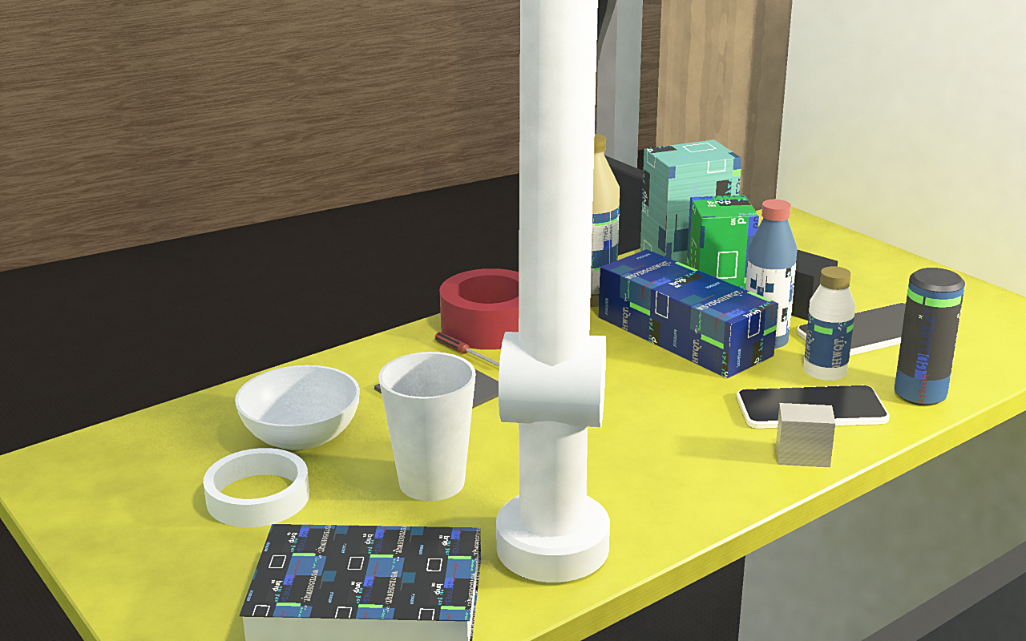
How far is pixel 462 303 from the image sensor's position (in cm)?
145.1

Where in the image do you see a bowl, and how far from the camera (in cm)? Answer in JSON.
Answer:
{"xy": [298, 405], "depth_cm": 132.6}

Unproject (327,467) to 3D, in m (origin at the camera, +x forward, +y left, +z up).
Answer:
(1.243, 0.176, -0.139)

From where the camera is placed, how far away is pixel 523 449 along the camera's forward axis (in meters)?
1.059

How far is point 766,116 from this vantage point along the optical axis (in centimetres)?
276.0

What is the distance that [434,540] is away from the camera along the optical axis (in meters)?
1.081

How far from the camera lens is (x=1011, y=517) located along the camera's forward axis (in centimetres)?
166.9

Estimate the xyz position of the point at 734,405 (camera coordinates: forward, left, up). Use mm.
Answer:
(1339, -226, -87)

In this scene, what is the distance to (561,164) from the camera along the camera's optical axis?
957 millimetres

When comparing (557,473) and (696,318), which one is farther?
(696,318)

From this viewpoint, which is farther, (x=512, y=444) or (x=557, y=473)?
(x=512, y=444)

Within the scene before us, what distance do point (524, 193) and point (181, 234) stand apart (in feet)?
11.180

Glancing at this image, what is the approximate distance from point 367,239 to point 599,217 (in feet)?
9.010

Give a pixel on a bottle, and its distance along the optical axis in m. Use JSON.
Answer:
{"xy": [830, 326], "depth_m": 1.357}

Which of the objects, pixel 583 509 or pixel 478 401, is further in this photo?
pixel 478 401

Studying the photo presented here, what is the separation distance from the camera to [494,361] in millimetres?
1412

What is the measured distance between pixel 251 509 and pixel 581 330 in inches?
13.83

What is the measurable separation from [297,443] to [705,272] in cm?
52.5

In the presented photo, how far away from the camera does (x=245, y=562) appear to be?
111.1 centimetres
